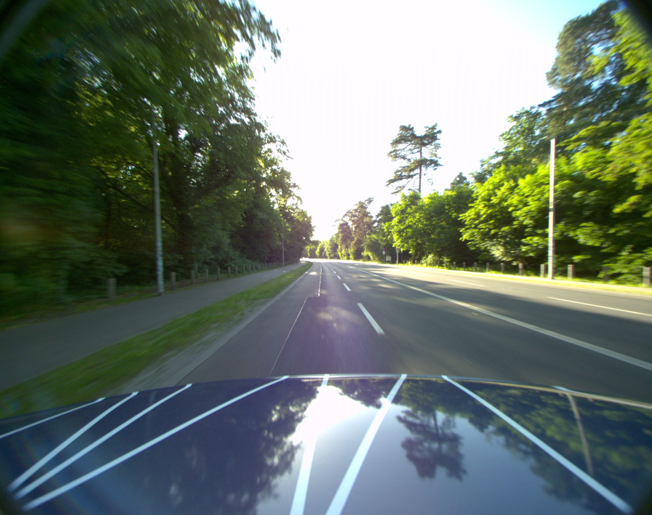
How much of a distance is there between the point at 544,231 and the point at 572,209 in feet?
6.96

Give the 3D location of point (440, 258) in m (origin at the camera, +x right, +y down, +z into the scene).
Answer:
(15.66, -0.23, 31.70)

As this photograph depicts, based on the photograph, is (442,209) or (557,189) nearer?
(557,189)

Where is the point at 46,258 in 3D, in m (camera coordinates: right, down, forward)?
(-7.65, -0.03, 6.25)

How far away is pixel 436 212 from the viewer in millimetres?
29081

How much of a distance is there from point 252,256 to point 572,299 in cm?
3160

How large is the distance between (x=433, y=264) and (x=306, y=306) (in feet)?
88.1

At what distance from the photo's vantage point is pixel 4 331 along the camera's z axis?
537 centimetres

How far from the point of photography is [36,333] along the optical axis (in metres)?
5.35

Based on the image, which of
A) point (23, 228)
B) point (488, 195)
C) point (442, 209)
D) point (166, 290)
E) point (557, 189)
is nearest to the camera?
point (23, 228)

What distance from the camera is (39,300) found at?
6298 mm

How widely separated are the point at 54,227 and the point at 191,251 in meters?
9.73

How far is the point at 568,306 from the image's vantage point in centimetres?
684

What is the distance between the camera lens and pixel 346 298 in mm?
9459

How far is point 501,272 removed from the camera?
19.4m

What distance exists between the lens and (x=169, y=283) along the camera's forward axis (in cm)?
1374

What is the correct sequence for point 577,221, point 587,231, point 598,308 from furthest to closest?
point 577,221 → point 587,231 → point 598,308

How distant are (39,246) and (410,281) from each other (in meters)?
15.6

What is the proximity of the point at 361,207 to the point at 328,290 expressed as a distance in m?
57.7

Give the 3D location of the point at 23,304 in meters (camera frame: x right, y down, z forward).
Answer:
(-8.53, 1.25, 6.42)

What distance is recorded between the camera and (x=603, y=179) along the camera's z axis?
11924 millimetres

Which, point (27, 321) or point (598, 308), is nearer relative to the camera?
point (27, 321)

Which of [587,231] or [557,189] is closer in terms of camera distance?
[587,231]
